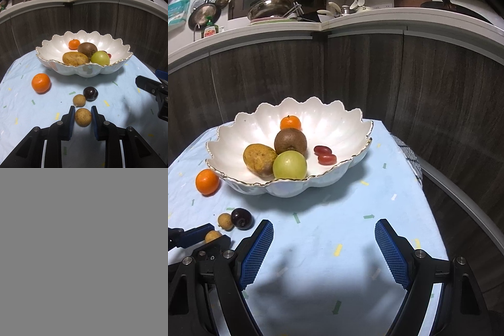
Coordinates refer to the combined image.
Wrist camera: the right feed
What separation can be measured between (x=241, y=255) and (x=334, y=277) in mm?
102

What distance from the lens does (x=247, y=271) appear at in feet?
0.195

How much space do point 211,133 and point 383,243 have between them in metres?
0.508

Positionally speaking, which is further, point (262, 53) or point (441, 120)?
point (262, 53)

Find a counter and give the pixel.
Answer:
(270, 28)

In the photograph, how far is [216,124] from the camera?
0.457 meters

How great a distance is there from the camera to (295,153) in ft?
0.664

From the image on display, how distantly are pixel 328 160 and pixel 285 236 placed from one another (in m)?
0.134

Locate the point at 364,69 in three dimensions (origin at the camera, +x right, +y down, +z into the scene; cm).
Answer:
(9.3, -30.3, 41.9)

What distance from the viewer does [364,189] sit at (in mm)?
225

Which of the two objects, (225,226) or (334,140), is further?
(334,140)

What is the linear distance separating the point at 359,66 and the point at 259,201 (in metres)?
0.471

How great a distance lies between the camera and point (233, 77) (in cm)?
40.6

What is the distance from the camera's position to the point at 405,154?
30.5 centimetres

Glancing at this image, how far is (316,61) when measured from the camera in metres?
0.555

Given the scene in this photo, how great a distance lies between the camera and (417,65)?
0.278m

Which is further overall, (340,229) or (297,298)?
(340,229)

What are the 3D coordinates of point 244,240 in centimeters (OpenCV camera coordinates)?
(-5.5, 4.3, 7.7)

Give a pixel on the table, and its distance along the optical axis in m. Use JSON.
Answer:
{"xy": [399, 207], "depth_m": 0.198}
